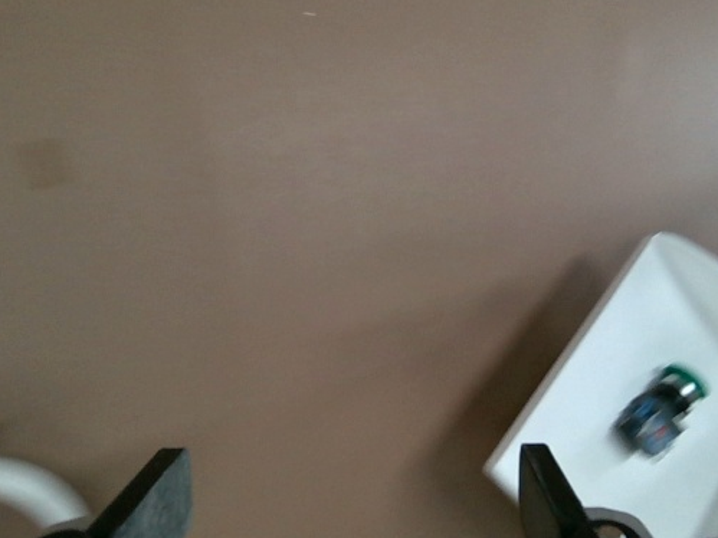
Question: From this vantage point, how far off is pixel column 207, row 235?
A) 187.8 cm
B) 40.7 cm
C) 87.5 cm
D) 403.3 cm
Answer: B

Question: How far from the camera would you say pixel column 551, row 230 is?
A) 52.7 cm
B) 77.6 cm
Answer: A

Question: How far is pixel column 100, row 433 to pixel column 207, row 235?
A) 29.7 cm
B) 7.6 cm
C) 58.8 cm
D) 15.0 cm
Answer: D

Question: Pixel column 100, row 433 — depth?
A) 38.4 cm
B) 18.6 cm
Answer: A

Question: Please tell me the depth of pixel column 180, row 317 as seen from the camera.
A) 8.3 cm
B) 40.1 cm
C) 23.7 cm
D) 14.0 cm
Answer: B

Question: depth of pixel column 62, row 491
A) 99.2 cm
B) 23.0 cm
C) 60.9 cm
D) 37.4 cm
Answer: D

